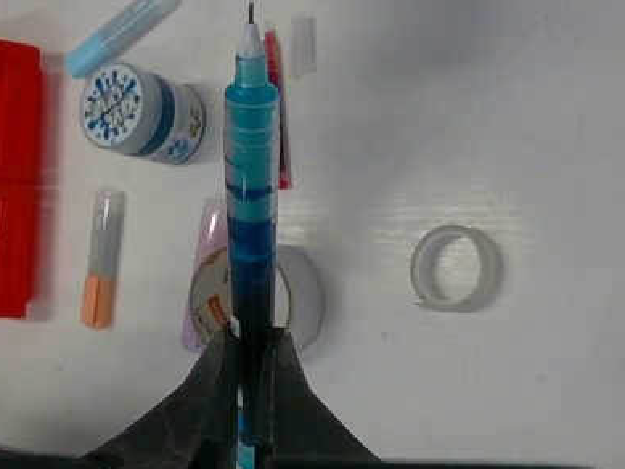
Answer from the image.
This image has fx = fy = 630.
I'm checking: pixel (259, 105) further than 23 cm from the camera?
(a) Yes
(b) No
(b) No
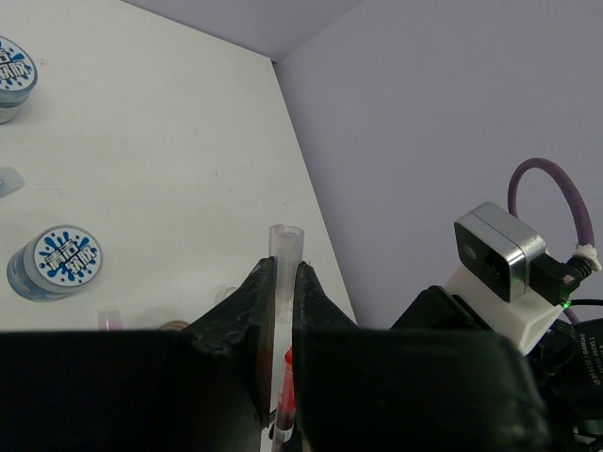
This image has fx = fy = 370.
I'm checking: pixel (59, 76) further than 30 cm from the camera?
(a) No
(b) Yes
(b) Yes
